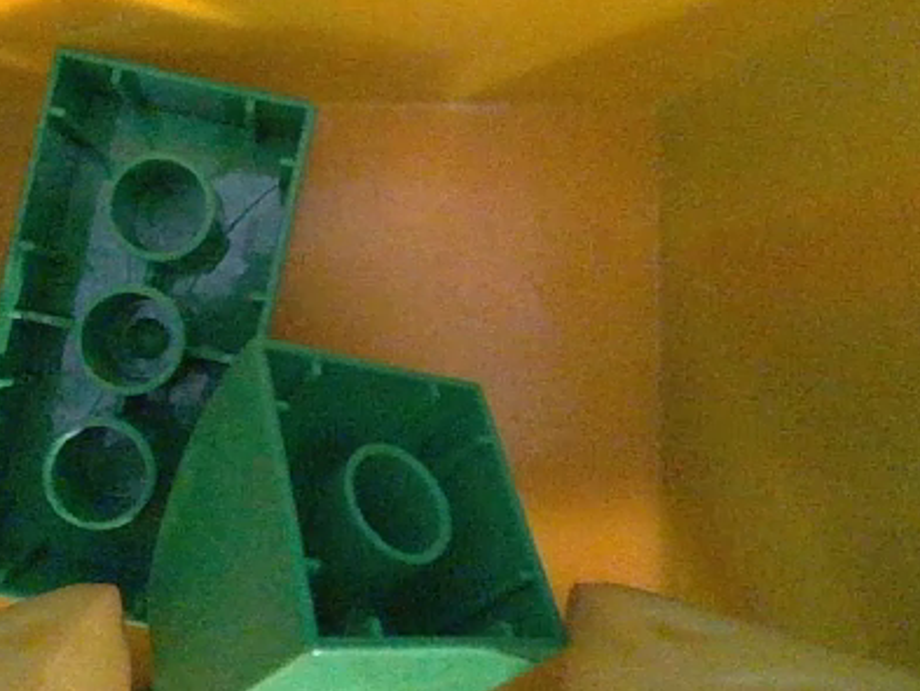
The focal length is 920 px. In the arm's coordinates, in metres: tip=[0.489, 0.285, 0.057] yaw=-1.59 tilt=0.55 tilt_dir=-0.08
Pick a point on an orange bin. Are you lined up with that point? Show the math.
Orange bin: at (797, 310)
Spot straight below the gripper: (344, 633)
Offset right in the picture ~ 0.049 m
Offset up in the picture ~ 0.033 m
Picture right, in the arm's axes = (cos(yaw), sin(yaw)) = (cos(-1.59), sin(-1.59)) = (-0.019, -1.000)
Picture up, in the arm's axes = (-sin(yaw), cos(yaw)) = (1.000, -0.019)
Move = offset right * picture right + offset up * picture up = 0.049 * (-0.019, -1.000) + 0.033 * (1.000, -0.019) = (0.032, -0.050) m
Goal = tip + move = (0.489, 0.285) + (0.032, -0.050) = (0.521, 0.235) m
Length of the move = sqrt(0.032**2 + (-0.050)**2) = 0.059 m
Lined up (within 0.02 m)? 0.059 >= 0.02, so no
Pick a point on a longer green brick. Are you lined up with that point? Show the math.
Longer green brick: at (129, 340)
Spot straight below the gripper: (344, 633)
Offset right in the picture ~ -0.026 m
Offset up in the picture ~ 0.031 m
Picture right, in the arm's axes = (cos(yaw), sin(yaw)) = (cos(-1.59), sin(-1.59)) = (-0.019, -1.000)
Picture up, in the arm's axes = (-sin(yaw), cos(yaw)) = (1.000, -0.019)
Move = offset right * picture right + offset up * picture up = -0.026 * (-0.019, -1.000) + 0.031 * (1.000, -0.019) = (0.031, 0.025) m
Goal = tip + move = (0.489, 0.285) + (0.031, 0.025) = (0.520, 0.310) m
Length of the move = sqrt(0.031**2 + 0.025**2) = 0.040 m
Lined up (within 0.02 m)? 0.040 >= 0.02, so no
